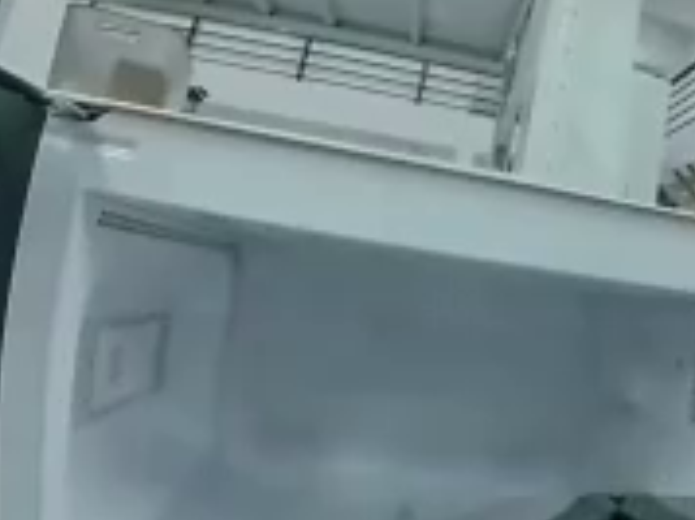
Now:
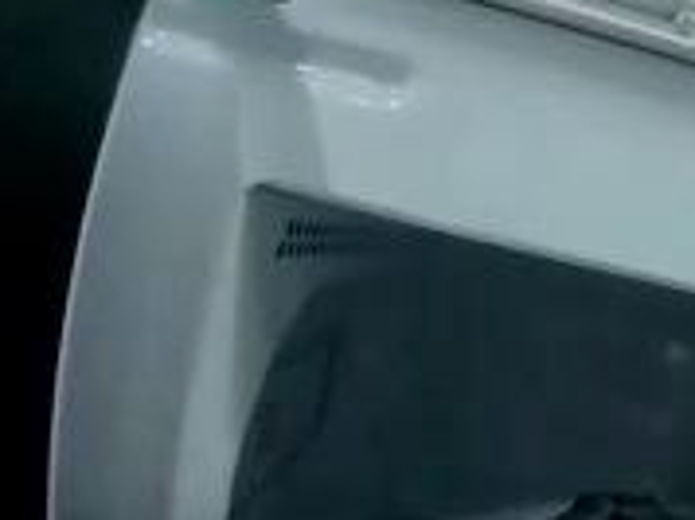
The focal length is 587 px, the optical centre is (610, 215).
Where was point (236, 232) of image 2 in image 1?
[79, 208]
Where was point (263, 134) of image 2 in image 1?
[87, 171]
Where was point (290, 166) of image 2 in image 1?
[97, 182]
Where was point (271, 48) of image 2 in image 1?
[88, 140]
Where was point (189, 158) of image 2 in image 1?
[61, 181]
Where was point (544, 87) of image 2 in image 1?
[182, 146]
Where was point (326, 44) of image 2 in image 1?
[107, 137]
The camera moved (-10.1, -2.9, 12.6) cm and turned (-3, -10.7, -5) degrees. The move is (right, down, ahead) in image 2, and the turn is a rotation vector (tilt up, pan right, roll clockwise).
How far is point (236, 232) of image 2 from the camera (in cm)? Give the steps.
In image 1: (79, 208)
Lens distortion: too large to triangulate
Estimated depth ≈ 6.9 cm
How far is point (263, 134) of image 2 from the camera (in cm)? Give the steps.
In image 1: (87, 171)
Lens distortion: too large to triangulate
Estimated depth ≈ 6.7 cm
